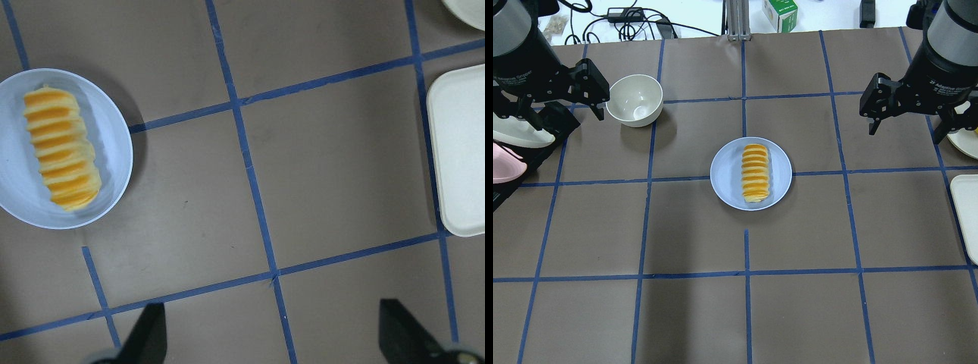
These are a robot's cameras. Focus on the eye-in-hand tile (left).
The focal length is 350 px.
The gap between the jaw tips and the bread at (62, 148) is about 36.2 cm.
